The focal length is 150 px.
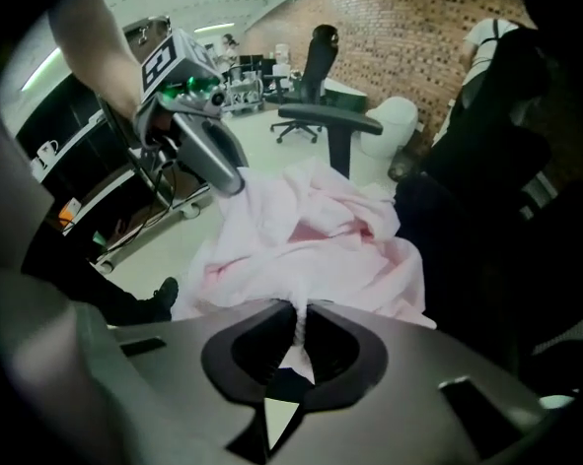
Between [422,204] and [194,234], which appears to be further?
[194,234]

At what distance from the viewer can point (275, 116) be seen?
194.4cm

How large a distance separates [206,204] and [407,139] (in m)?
1.989

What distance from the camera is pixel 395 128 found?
97.7 centimetres

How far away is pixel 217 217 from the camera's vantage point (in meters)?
0.892

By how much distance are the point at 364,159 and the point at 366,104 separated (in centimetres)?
102.5

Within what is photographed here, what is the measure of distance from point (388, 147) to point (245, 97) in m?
2.437

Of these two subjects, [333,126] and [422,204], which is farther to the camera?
[333,126]

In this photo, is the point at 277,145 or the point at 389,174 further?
the point at 277,145

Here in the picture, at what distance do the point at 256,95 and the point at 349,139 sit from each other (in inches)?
109.99

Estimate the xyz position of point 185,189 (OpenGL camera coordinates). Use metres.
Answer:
(-0.582, 0.229, -0.696)

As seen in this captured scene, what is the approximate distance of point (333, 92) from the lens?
4.120 feet

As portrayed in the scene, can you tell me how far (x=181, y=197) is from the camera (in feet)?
2.310

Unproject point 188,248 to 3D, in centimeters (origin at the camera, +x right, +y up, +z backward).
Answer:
(-60.2, -10.1, -77.2)

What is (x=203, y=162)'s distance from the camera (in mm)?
114

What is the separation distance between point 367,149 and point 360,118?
1.330 metres

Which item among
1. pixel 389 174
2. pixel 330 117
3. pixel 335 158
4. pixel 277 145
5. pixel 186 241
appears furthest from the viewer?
pixel 277 145

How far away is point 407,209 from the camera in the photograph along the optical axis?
0.237 meters

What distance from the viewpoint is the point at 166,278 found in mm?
675

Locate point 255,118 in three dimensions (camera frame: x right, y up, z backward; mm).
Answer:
(-595, 1791, -1930)

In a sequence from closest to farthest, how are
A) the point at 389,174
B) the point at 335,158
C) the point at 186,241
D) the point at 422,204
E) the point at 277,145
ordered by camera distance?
the point at 422,204
the point at 335,158
the point at 186,241
the point at 389,174
the point at 277,145

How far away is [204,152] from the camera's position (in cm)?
10.9

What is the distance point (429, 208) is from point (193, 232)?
3.483 ft
